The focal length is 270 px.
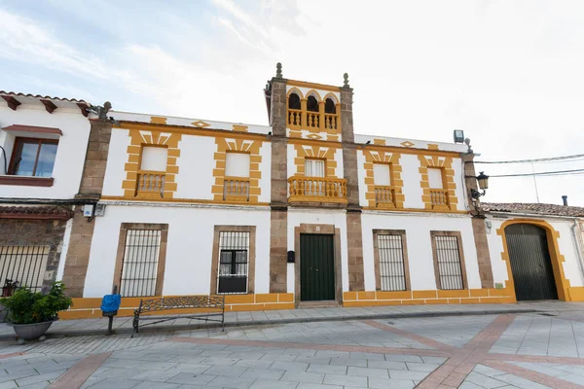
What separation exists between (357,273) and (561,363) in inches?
250

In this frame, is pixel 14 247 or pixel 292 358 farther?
pixel 14 247

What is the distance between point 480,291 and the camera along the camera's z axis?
450 inches

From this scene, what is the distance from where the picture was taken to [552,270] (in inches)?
503

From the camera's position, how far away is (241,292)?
9750 mm

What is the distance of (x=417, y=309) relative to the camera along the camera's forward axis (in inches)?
383

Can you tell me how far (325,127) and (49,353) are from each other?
11201mm

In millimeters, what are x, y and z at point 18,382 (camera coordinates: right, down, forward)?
(-4176, 2870, 4125)

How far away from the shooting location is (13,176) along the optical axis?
29.9 feet

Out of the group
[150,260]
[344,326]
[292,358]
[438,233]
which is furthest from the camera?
[438,233]

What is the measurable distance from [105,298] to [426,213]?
11.9 meters

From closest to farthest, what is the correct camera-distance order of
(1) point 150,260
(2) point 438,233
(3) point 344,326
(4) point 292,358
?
(4) point 292,358
(3) point 344,326
(1) point 150,260
(2) point 438,233

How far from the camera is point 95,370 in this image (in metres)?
4.57

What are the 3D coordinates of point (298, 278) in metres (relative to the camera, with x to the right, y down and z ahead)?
(0.24, 3.18, 10.21)

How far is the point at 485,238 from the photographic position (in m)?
12.1

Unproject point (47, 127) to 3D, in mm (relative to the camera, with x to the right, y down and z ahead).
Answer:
(-8775, -2390, 9703)

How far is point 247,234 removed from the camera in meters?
10.3

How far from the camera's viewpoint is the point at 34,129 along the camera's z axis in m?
9.54

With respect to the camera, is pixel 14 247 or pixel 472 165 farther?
pixel 472 165

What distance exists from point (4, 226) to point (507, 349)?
14230mm

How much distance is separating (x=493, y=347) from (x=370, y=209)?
20.9ft

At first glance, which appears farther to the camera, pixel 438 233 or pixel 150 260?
pixel 438 233

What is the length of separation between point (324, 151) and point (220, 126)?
4.49 m
